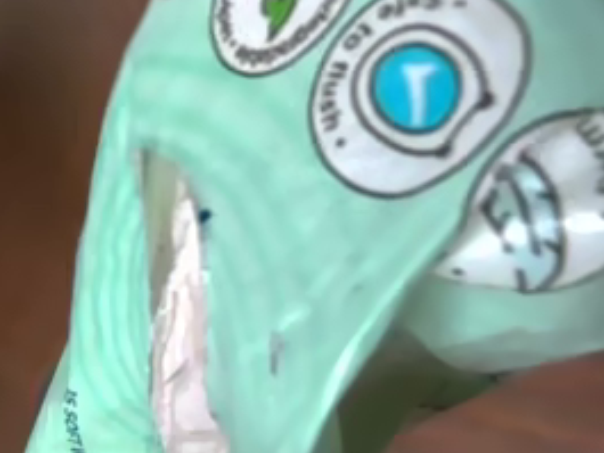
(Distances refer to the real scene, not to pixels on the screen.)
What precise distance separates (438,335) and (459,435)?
0.513 feet

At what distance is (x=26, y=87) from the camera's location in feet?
1.202

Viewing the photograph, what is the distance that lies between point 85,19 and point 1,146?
7.6 cm

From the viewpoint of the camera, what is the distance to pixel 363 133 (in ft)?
0.240

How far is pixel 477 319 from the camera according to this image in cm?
7.0

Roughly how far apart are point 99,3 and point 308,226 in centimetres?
31.9

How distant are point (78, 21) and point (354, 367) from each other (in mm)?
334

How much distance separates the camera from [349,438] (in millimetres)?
70

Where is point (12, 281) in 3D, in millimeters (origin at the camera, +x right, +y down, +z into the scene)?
(-133, 25, 329)

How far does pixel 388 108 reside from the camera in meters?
0.073

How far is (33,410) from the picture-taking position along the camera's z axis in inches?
11.75

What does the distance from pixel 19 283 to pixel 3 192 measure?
52 mm

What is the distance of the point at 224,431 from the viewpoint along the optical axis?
72mm

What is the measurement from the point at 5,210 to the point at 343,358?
1.033 ft

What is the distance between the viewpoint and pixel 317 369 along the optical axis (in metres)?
0.069

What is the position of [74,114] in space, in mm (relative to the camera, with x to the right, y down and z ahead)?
(-107, -52, 342)

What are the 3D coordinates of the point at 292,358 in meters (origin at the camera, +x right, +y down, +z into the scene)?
(-0.001, 0.013, 0.071)

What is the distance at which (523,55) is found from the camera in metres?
0.070
